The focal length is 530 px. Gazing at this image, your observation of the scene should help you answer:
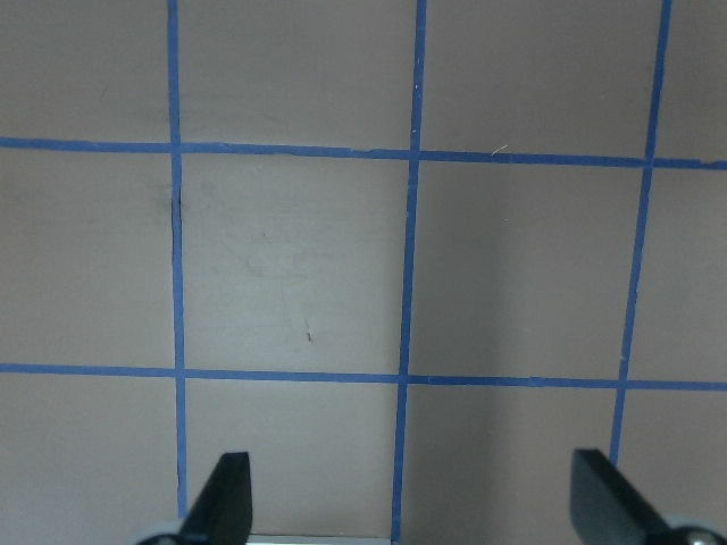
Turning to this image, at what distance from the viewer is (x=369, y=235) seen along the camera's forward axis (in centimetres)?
54.3

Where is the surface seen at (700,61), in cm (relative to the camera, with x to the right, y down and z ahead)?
(33.1, -20.9, 52.1)

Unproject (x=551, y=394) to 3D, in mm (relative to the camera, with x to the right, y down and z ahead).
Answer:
(200, 134, 573)

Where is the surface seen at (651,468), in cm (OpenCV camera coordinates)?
(31.8, 22.2, 58.9)

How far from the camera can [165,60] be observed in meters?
0.512

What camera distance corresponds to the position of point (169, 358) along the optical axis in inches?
22.05

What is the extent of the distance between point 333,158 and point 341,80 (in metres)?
0.076

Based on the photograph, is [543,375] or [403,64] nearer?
[403,64]

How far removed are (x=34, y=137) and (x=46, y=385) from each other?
0.259 metres

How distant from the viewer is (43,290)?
54.6 cm

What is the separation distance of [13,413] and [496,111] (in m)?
0.604

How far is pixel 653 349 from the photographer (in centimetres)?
56.7

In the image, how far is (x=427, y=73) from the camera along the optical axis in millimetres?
518

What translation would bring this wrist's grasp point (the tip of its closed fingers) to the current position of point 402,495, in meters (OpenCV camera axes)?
(0.027, 0.193, 0.429)

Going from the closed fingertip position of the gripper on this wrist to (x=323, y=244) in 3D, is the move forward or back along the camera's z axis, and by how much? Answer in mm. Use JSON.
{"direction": "forward", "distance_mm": 383}

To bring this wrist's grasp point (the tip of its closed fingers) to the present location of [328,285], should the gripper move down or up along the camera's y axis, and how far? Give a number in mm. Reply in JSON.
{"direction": "up", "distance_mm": 44}

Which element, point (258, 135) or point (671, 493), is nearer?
point (258, 135)

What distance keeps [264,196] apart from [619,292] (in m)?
0.386

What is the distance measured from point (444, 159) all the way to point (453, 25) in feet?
0.421

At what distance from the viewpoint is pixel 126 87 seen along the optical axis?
0.516 m

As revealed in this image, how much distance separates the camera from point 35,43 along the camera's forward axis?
508 mm

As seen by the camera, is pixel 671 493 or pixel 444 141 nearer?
pixel 444 141

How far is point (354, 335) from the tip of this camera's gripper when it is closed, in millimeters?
400

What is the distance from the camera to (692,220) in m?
0.546

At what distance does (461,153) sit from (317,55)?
172mm
